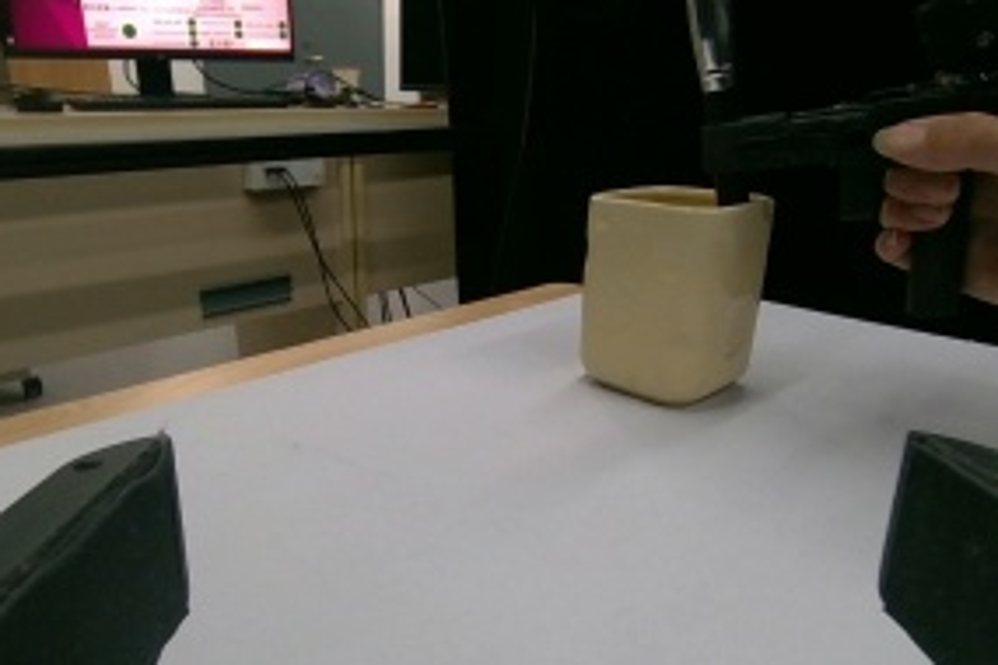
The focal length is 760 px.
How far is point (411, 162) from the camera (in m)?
1.743
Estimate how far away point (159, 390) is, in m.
0.502
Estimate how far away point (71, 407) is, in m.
0.474
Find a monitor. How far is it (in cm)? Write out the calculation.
Position in the image: (152, 33)
Endpoints: (5, 49), (292, 49)
Apparent size = 292 - 5 = 287 px
Physical size ≈ 59.1 cm
Distance from the camera = focal length · physical size / apparent size = 760 · 59.1 / 287 = 156.5 cm
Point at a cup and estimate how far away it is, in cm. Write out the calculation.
Position in the image: (677, 250)
Endpoints: (582, 282), (759, 306)
Apparent size = √((759 - 582)² + (306 - 282)²) = 179 px
Physical size ≈ 9.9 cm
Distance from the camera = focal length · physical size / apparent size = 760 · 9.9 / 179 = 42.0 cm
